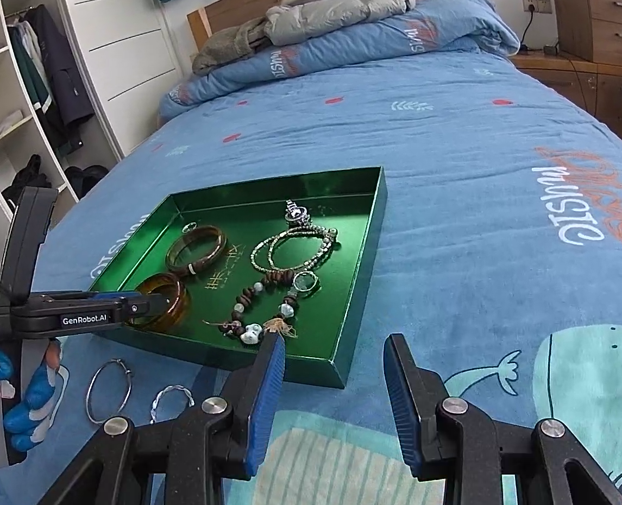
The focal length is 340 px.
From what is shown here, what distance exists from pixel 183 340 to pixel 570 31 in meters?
1.948

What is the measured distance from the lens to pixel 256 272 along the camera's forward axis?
308mm

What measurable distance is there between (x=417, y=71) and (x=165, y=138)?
82.5 cm

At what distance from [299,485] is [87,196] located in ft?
3.234

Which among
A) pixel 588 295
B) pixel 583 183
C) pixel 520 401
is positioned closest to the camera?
pixel 520 401

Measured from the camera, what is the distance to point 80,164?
59.75 inches

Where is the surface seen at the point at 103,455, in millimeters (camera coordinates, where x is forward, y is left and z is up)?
(55, 48, -46)

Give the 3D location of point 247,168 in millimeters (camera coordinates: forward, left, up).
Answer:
(526, 103, 136)

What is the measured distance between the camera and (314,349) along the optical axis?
8.85 inches

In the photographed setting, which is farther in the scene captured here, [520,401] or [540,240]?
[540,240]

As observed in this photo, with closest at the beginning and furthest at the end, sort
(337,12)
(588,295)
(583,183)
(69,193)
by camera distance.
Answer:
(588,295) < (583,183) < (337,12) < (69,193)

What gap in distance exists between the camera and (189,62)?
179.8cm

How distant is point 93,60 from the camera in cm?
119.6

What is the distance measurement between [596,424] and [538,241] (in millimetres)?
159

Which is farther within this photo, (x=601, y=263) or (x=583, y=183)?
(x=583, y=183)

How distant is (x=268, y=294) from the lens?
11.04 inches

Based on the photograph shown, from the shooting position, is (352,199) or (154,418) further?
(352,199)

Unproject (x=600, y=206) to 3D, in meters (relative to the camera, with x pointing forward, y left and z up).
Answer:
(0.236, -0.284, 0.046)

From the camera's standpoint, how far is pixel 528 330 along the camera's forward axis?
0.178 metres

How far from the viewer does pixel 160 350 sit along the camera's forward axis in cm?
25.6

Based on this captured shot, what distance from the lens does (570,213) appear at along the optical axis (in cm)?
24.1

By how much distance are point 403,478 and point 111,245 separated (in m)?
0.510

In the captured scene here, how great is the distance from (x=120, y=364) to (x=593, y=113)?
182.1 cm
